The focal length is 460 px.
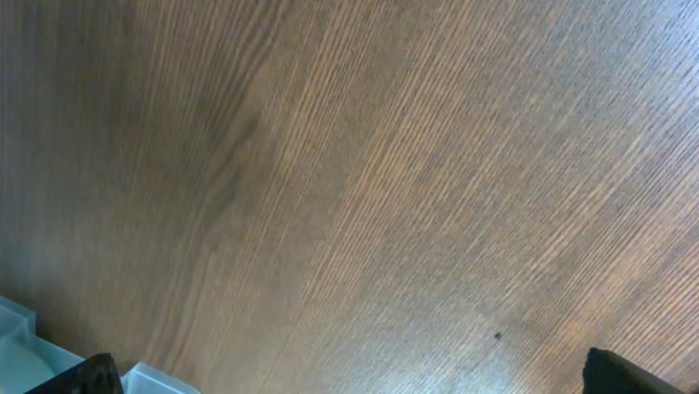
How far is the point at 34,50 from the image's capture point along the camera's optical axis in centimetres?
29.4

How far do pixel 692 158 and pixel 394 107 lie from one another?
0.150 metres

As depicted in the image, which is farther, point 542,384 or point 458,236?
point 542,384

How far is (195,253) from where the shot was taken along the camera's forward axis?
1.076ft

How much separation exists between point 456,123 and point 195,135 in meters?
0.160

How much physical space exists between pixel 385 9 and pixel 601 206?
0.155 meters

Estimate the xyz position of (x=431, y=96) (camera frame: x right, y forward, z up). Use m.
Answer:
(0.043, 0.247, 0.053)

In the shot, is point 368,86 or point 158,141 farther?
point 158,141

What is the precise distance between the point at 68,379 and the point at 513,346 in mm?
273

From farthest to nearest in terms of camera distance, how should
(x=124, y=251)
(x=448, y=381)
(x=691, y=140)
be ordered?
(x=124, y=251) > (x=448, y=381) > (x=691, y=140)

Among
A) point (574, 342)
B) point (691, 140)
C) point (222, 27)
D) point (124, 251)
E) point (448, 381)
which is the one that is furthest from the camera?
point (124, 251)

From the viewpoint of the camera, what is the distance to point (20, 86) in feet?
1.008

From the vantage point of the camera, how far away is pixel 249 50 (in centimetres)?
26.0

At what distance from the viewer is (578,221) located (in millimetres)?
255

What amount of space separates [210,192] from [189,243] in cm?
4.8

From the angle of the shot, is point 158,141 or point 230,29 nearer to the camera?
point 230,29

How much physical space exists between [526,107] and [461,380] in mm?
190

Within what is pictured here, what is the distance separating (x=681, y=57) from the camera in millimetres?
214

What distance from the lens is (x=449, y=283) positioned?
0.947 ft

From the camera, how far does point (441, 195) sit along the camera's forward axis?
268 millimetres

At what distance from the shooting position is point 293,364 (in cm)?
34.8

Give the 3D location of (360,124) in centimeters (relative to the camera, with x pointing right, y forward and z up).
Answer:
(0.6, 26.2, 4.1)

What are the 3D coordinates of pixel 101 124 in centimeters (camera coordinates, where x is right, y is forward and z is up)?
(-16.5, 30.4, 4.8)
